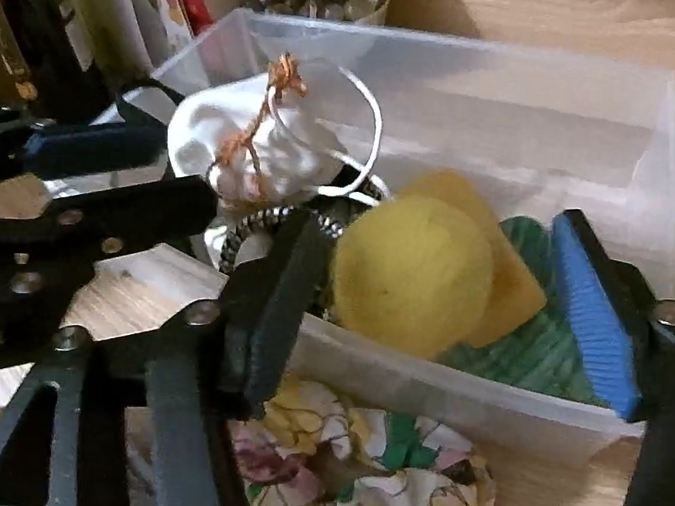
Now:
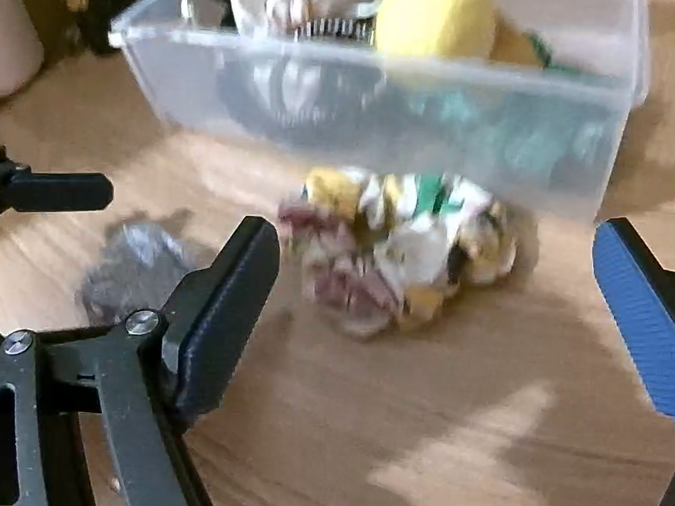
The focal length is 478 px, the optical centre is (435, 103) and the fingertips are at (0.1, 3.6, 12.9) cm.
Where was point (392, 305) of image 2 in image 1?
out of view
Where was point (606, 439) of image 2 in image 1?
out of view
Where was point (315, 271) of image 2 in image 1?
out of view
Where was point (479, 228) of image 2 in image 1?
[454, 498]
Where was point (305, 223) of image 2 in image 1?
[262, 465]
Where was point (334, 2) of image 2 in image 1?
[291, 180]
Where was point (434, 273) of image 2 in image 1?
out of view
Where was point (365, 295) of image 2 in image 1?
out of view
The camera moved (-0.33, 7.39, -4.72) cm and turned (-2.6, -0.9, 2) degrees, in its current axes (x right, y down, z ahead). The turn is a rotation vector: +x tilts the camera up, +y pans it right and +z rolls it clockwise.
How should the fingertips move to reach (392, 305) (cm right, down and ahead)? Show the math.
In image 1: out of view, so can't triangulate
Depth by eye ≈ 14.9 cm
Right of the camera ≈ -1.4 cm
Down from the camera ≈ 6.7 cm
Offset = (right, down, depth) − fingertips = (-1.4, 6.7, 14.9) − (0.1, 3.6, 12.9) = (-1.5, 3.1, 2.0) cm
If I closed now, would that point be between the fingertips? no
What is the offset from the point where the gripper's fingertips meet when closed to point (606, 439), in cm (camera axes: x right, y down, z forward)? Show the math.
In image 1: out of view, so can't triangulate
Depth by eye ≈ 11.9 cm
Right of the camera ≈ 5.5 cm
Down from the camera ≈ 10.8 cm
Offset = (right, down, depth) − fingertips = (5.5, 10.8, 11.9) − (0.1, 3.6, 12.9) = (5.4, 7.2, -1.0) cm
If I closed now, would that point be between the fingertips? no
